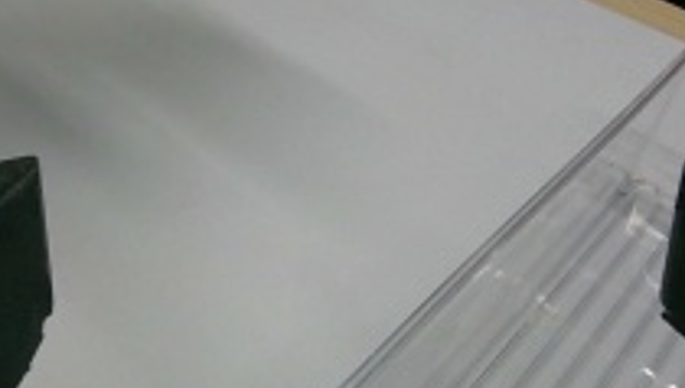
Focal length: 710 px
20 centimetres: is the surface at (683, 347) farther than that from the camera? Yes
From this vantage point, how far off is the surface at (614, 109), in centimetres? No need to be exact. About 37 centimetres
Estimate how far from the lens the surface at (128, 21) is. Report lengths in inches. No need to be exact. About 15 inches
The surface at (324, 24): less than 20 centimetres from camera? No
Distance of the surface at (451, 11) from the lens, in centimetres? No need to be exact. About 43 centimetres
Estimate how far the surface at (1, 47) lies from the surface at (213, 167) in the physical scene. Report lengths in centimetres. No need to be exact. About 14 centimetres
